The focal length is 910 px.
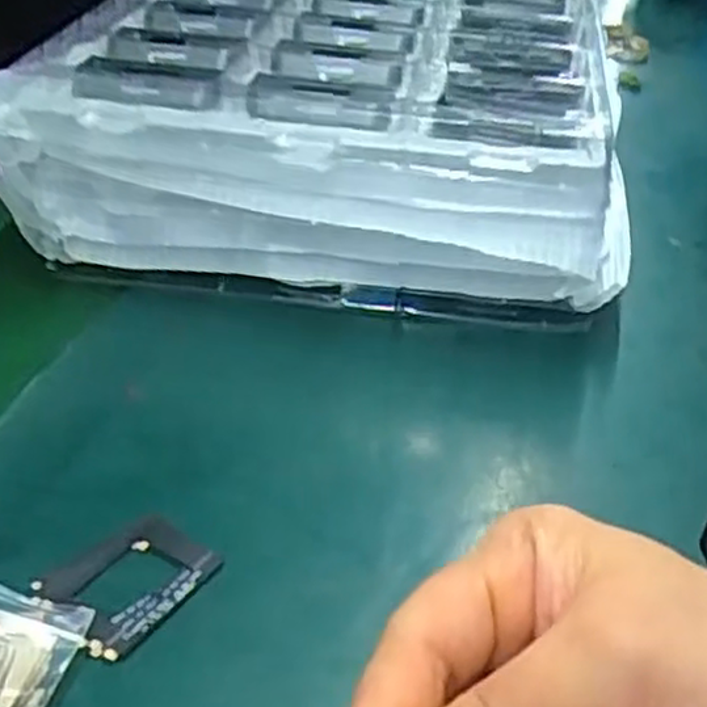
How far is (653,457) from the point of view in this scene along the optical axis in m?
0.388

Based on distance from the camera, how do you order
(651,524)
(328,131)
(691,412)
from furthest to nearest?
(328,131), (691,412), (651,524)

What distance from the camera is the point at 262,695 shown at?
0.947 ft

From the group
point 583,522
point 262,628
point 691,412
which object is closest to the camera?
point 583,522

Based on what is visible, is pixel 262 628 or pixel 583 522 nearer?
pixel 583 522

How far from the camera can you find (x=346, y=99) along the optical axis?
48.7cm

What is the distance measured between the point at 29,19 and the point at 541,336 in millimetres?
1083

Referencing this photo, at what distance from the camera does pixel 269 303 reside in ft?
1.603

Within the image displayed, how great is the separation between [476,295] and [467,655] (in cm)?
29.1

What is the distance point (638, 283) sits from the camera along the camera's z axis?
0.493 meters

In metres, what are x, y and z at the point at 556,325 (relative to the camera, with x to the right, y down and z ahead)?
(0.107, -0.015, 0.471)

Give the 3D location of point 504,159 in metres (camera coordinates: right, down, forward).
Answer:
(0.073, -0.094, 0.438)

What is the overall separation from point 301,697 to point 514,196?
257 mm

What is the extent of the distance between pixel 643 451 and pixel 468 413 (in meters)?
0.085

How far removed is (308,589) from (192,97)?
10.72 inches

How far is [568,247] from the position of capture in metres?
0.439

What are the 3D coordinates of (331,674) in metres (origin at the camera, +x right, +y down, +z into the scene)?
(-0.007, 0.105, 0.295)

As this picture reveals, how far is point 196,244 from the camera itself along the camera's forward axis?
1.567ft

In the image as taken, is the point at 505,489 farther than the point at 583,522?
Yes

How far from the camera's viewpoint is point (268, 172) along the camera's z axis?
45.3 cm

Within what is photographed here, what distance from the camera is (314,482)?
1.283 ft

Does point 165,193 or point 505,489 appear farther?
point 165,193

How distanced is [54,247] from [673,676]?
411 millimetres
